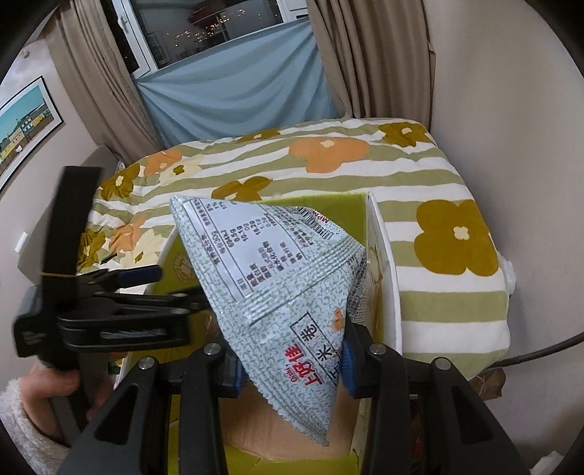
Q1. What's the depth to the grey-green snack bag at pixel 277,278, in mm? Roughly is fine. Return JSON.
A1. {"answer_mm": 95}

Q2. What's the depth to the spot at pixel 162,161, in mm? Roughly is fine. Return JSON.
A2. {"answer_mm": 1092}

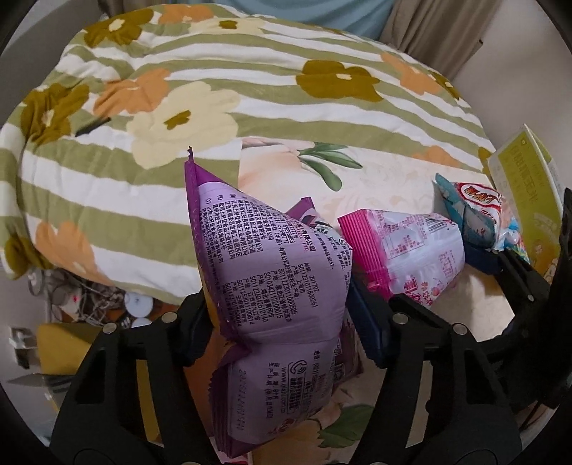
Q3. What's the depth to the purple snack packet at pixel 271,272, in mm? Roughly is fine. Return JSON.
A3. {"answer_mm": 82}

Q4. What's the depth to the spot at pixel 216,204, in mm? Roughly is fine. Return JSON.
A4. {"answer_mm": 91}

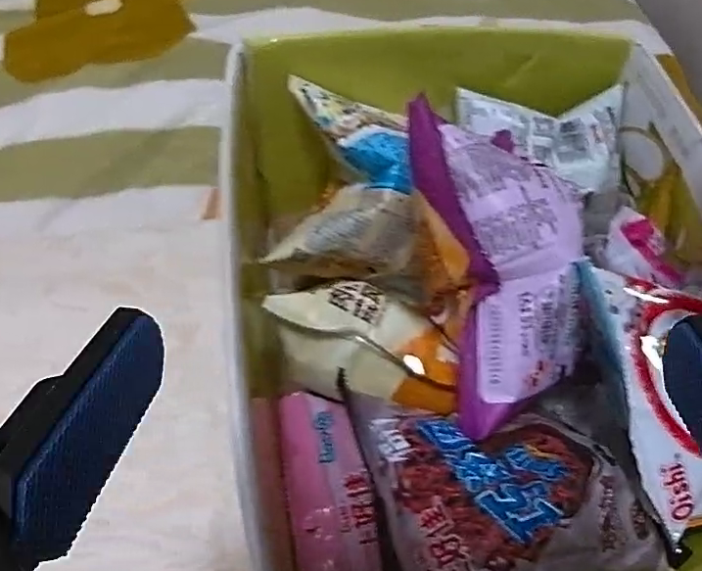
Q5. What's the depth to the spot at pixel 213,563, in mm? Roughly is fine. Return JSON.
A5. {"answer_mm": 316}

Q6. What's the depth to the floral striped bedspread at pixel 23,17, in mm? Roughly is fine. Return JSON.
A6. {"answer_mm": 708}

